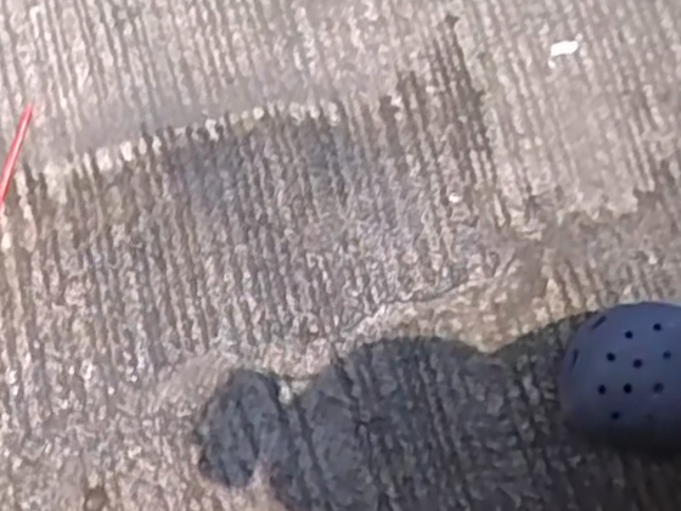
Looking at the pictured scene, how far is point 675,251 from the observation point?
29.91 inches

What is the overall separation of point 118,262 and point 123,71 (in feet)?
0.625

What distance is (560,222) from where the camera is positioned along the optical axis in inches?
30.43

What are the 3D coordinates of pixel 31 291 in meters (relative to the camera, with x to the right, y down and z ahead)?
(-0.282, 0.033, 0.767)

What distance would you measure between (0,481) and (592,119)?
2.042 feet

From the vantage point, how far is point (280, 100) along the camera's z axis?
31.66 inches

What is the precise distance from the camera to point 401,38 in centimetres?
82.1

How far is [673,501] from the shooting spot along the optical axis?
703 millimetres

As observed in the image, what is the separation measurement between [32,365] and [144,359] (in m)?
0.100

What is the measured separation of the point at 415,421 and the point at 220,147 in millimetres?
308

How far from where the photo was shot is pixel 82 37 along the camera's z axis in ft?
2.699

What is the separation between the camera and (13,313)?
76.3 cm

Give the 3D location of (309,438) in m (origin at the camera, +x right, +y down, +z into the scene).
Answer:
(-0.027, 0.156, 0.725)

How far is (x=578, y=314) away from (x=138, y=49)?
0.487 metres

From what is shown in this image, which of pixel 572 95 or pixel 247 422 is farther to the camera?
pixel 572 95

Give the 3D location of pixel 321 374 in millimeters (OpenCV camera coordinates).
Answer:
(-17, 103, 740)

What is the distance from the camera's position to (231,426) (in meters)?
0.732

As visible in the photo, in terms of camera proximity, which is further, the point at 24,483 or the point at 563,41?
the point at 563,41

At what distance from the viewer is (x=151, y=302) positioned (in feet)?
2.500

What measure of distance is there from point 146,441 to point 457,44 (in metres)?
0.470
